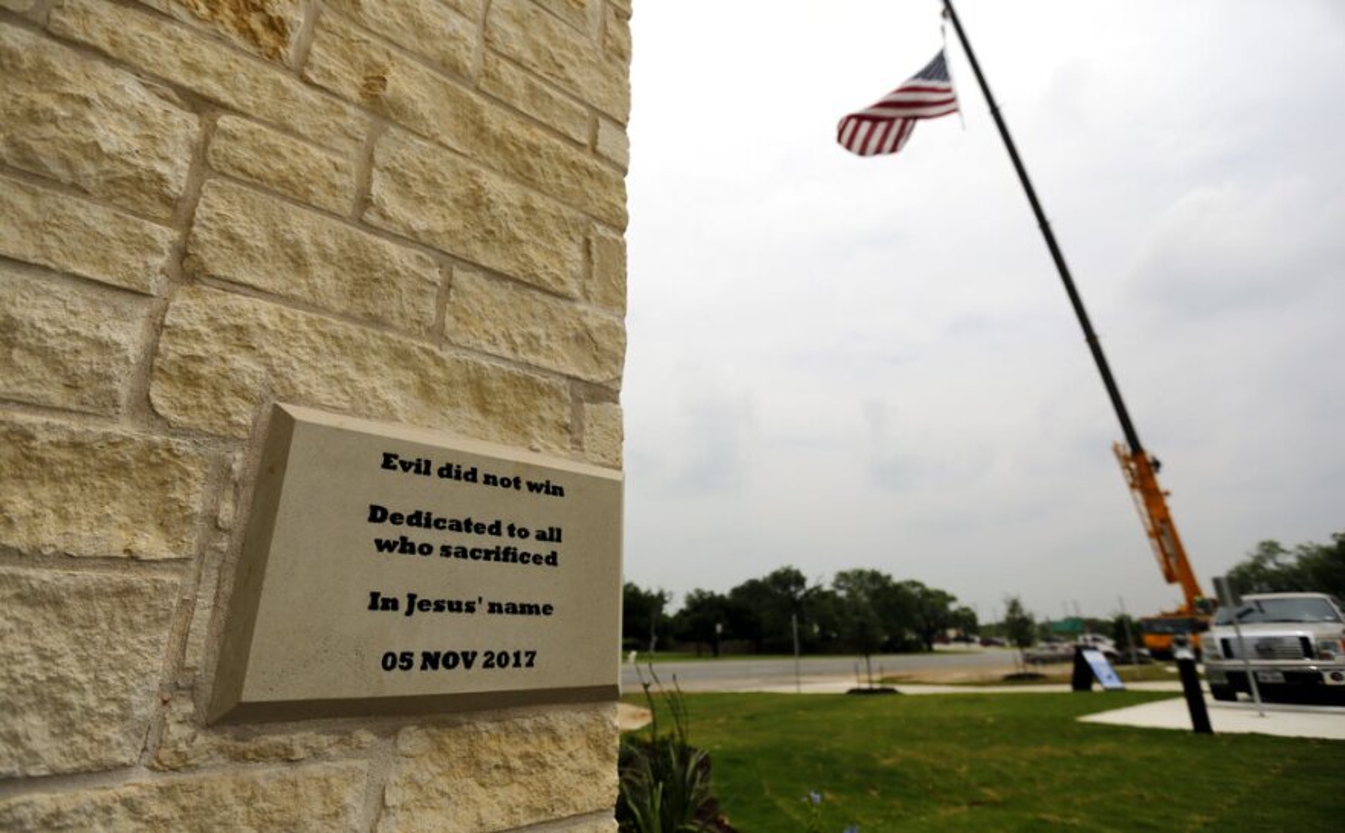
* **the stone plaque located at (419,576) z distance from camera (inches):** 30.9
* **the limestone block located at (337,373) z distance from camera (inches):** 31.1
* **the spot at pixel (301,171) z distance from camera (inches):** 31.5
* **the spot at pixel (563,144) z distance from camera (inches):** 34.6
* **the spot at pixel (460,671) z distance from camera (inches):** 31.0
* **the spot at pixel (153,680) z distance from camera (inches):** 29.3
